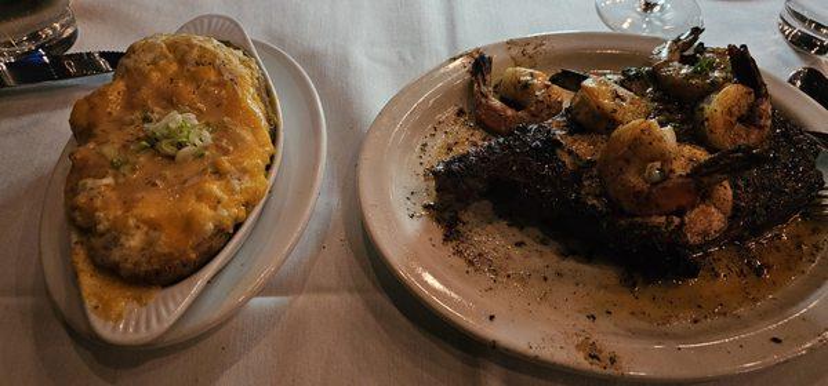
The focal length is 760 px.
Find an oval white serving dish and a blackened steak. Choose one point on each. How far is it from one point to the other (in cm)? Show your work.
Oval white serving dish: pixel (195, 283), depth: about 42.9 cm
Blackened steak: pixel (588, 212), depth: about 49.8 cm
Difference across the image: about 24.1 cm
Depth difference = 49.8 - 42.9 = 6.9 cm
Distance = sqrt(difference across the image^2 + depth difference^2) = sqrt(24.1^2 + 6.9^2) = 25.1 cm
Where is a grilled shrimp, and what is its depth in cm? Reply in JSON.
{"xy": [668, 174], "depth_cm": 48.6}
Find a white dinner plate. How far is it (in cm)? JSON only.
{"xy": [258, 240], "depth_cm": 49.1}
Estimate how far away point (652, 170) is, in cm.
48.6
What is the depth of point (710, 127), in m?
0.529
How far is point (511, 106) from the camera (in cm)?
61.1
